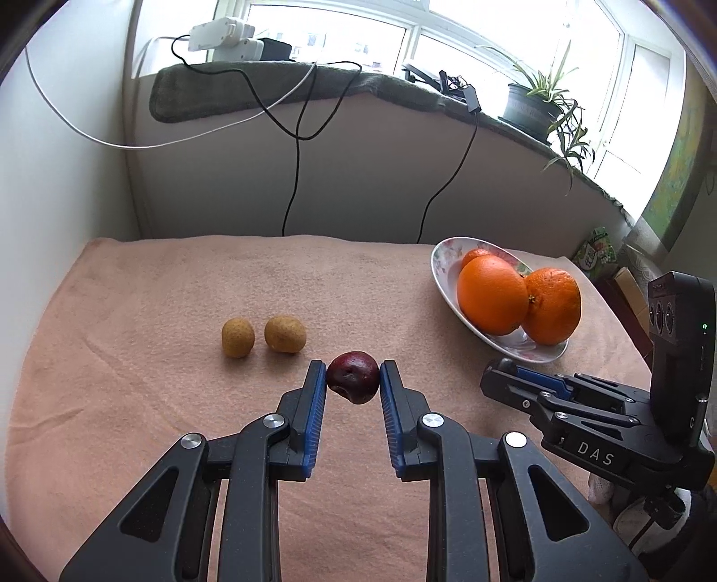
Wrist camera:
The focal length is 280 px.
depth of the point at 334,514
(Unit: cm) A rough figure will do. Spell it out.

twelve centimetres

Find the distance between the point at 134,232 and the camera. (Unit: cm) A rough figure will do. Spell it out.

thirty-four centimetres

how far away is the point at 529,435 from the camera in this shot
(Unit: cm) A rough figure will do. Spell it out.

seventeen centimetres

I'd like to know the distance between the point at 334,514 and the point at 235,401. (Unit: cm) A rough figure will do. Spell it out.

nine centimetres

